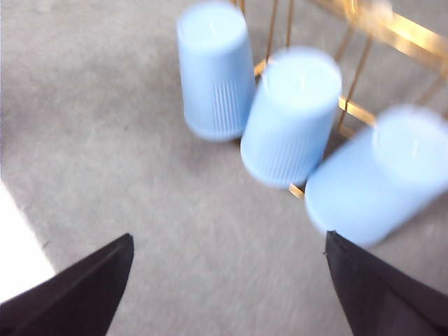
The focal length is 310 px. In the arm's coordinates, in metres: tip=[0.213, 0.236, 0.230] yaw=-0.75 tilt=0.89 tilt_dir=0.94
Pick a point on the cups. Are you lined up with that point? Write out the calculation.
Cups: at (295, 115)
Going straight down, the gripper lands at: (258, 303)
Error right in the image ≈ 0.036 m
Error up in the image ≈ 0.105 m
Image right, in the arm's axes = (cos(yaw), sin(yaw)) = (cos(-0.75), sin(-0.75)) = (0.732, -0.682)
Image up, in the arm's axes = (-sin(yaw), cos(yaw)) = (0.682, 0.732)
Move = error right * image right + error up * image up = 0.036 * (0.732, -0.682) + 0.105 * (0.682, 0.732) = (0.098, 0.052) m
Target = tip + move = (0.213, 0.236) + (0.098, 0.052) = (0.311, 0.288) m
Distance to move = sqrt(0.098^2 + 0.052^2) = 0.111 m
Lined up (within 0.02 m)? 0.111 >= 0.02, so no
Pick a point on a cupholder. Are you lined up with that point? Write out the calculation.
Cupholder: at (405, 31)
Going straight down, the gripper lands at: (258, 303)
Error right in the image ≈ 0.108 m
Error up in the image ≈ 0.141 m
Image right, in the arm's axes = (cos(yaw), sin(yaw)) = (cos(-0.75), sin(-0.75)) = (0.732, -0.682)
Image up, in the arm's axes = (-sin(yaw), cos(yaw)) = (0.682, 0.732)
Move = error right * image right + error up * image up = 0.108 * (0.732, -0.682) + 0.141 * (0.682, 0.732) = (0.175, 0.030) m
Target = tip + move = (0.213, 0.236) + (0.175, 0.030) = (0.388, 0.266) m
Distance to move = sqrt(0.175^2 + 0.030^2) = 0.178 m
Lined up (within 0.02 m)? 0.178 >= 0.02, so no
